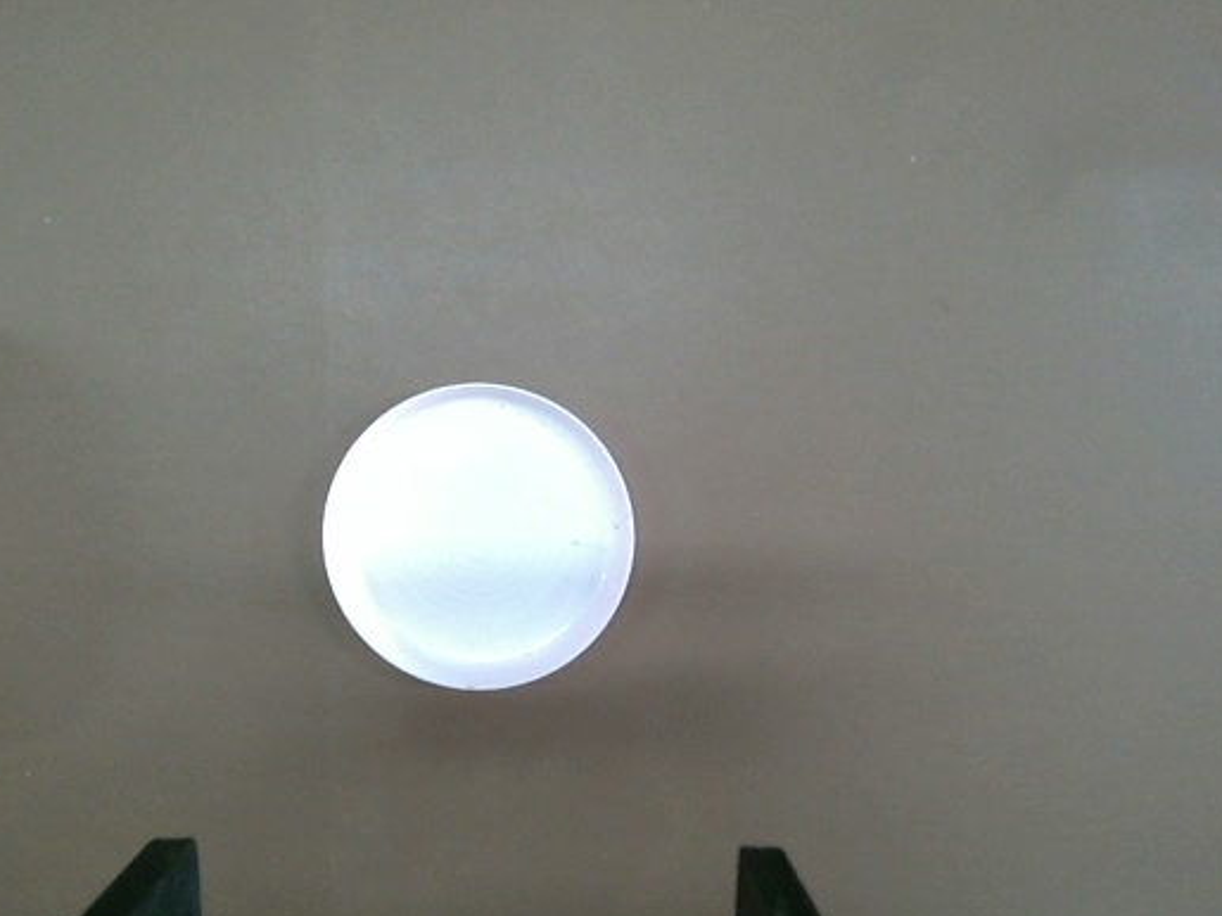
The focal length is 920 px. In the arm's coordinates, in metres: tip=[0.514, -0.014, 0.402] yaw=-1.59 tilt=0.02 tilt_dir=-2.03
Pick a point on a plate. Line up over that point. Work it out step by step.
Plate: at (475, 528)
Going straight down, the gripper lands at: (501, 548)
Error right in the image ≈ -0.015 m
Error up in the image ≈ 0.013 m
Image right, in the arm's axes = (cos(yaw), sin(yaw)) = (cos(-1.59), sin(-1.59)) = (-0.019, -1.000)
Image up, in the arm's axes = (-sin(yaw), cos(yaw)) = (1.000, -0.019)
Move = error right · image right + error up · image up = -0.015 · (-0.019, -1.000) + 0.013 · (1.000, -0.019) = (0.013, 0.015) m
New position = tip + move = (0.514, -0.014) + (0.013, 0.015) = (0.527, 0.001) m
Length of the move = √(0.013² + 0.015²) = 0.01985 m
Lined up already (within 0.02 m)? 0.01985 < 0.02, so yes
